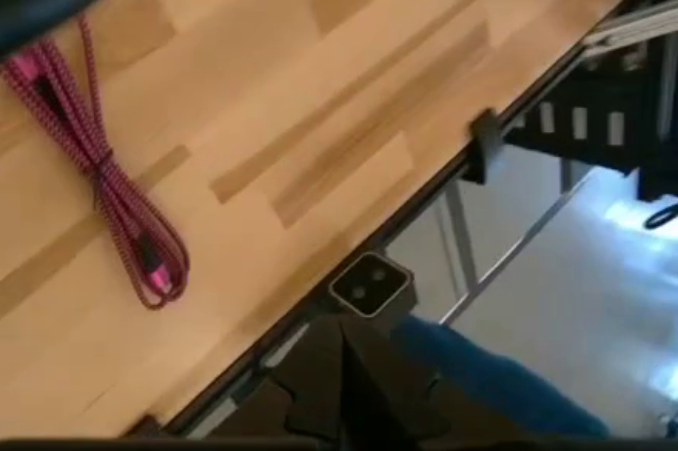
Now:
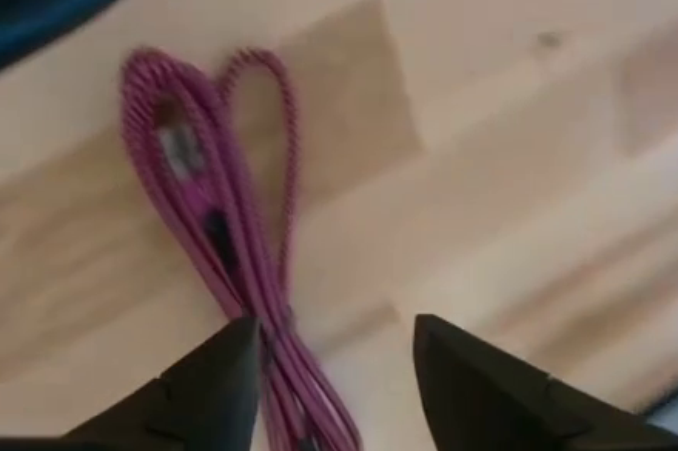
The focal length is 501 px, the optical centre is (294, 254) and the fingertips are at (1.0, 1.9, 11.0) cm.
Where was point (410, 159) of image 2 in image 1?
[170, 40]
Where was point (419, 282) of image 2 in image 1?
[202, 125]
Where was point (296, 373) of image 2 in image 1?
[124, 192]
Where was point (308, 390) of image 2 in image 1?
[136, 205]
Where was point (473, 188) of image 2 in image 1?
[221, 58]
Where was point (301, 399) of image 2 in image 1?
[131, 211]
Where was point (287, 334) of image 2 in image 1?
[112, 165]
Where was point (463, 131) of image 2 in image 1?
[202, 20]
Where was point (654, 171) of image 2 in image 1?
[344, 42]
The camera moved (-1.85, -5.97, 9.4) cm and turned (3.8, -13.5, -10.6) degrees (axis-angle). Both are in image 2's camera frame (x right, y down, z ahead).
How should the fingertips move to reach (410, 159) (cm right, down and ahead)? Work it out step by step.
Same point in image 1: (170, 40)
Lens distortion: small
With the camera's turn undone = (170, 40) rotated by (-3.8, 13.5, 10.6) degrees = (328, 75)
Disparity in y = 75 - 159 = -84 px
Pixels from centre = 75 - 254 = -179 px
Depth = (focal length * move down - pixels from centre * move ahead) / disparity = (501 * (-5.97) - (-179) * 9.4) / (-84) = (-2990.97 - (-1682.6)) / (-84) = -1308.37 / (-84) = 15.6 cm
Right of the camera = (x - centre x) * depth / focal length = (410 - 294) * 15.6 / 501 = 3.6 cm
Down from the camera = (y - centre y) * depth / focal length = (159 - 254) * 15.6 / 501 = -3.0 cm
From the fingertips = (right, down, depth) - fingertips = (3.6, -3.0, 15.6) - (1.0, 1.9, 11.0) = (2.6, -4.9, 4.6) cm
Would closing now pinch that exact spot? no
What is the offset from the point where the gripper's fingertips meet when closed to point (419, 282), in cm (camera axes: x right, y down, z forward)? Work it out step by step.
Same point in image 1: (202, 125)
Lens distortion: small
With the camera's turn undone = (202, 125) rotated by (-3.8, 13.5, 10.6) degrees = (343, 157)
Disparity in y = 157 - 282 = -125 px
Pixels from centre = 157 - 254 = -97 px
Depth = (focal length * move down - pixels from centre * move ahead) / disparity = (501 * (-5.97) - (-97) * 9.4) / (-125) = (-2990.97 - (-911.8)) / (-125) = -2079.17 / (-125) = 16.6 cm
Right of the camera = (x - centre x) * depth / focal length = (419 - 294) * 16.6 / 501 = 4.1 cm
Down from the camera = (y - centre y) * depth / focal length = (282 - 254) * 16.6 / 501 = 0.9 cm
From the fingertips = (right, down, depth) - fingertips = (4.1, 0.9, 16.6) - (1.0, 1.9, 11.0) = (3.1, -1.0, 5.6) cm
Would closing now pinch that exact spot? no
